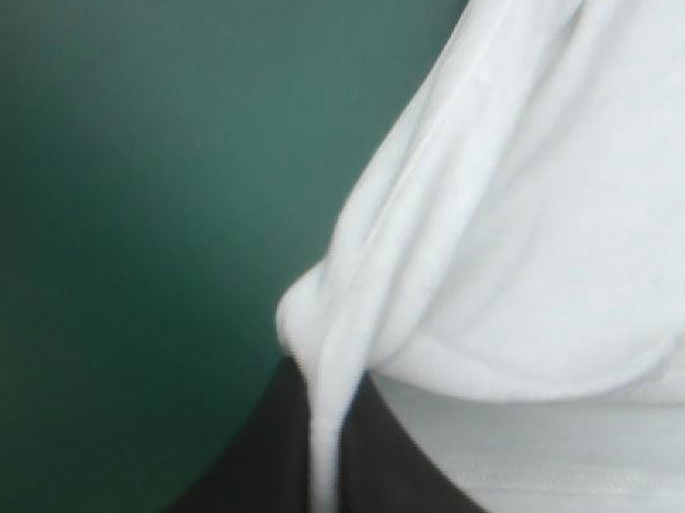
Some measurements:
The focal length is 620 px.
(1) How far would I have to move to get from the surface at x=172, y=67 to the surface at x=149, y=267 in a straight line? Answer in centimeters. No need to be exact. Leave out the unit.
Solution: 11
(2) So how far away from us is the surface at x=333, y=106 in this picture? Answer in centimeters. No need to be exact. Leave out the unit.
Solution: 34
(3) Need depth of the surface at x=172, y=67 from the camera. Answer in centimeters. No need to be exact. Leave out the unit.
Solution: 34
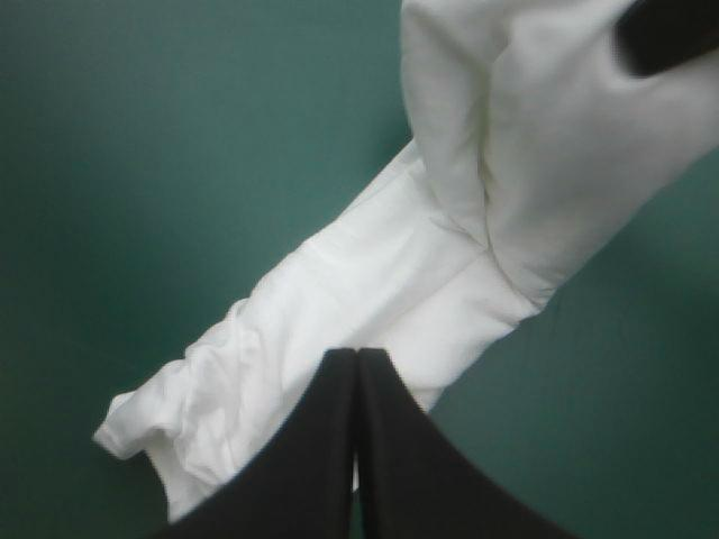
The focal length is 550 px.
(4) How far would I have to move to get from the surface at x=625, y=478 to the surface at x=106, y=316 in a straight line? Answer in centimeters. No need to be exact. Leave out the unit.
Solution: 33
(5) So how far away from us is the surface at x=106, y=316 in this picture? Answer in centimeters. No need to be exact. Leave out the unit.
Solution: 35
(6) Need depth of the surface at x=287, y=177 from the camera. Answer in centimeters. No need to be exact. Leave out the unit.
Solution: 37
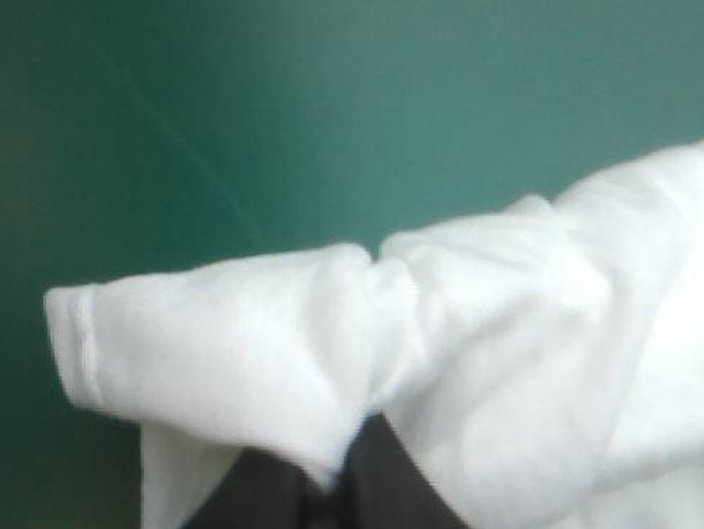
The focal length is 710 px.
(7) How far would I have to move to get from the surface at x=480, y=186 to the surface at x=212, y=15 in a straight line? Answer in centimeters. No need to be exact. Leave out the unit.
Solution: 9
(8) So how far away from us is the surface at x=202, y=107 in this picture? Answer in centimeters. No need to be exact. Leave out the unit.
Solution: 19
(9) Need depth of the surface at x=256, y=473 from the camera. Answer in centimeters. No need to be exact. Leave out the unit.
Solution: 9
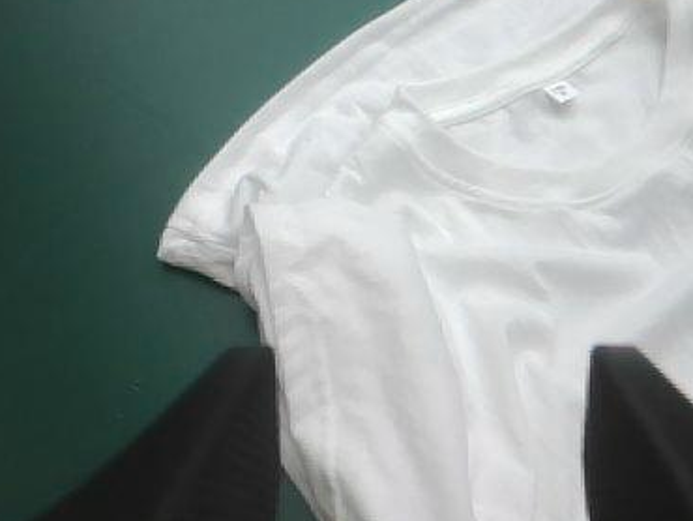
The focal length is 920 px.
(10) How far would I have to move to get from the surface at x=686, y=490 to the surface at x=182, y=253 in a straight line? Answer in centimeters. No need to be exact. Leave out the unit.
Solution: 40
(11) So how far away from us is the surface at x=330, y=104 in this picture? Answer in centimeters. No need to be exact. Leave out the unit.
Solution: 49
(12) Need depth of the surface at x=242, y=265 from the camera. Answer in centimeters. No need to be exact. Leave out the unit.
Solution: 45
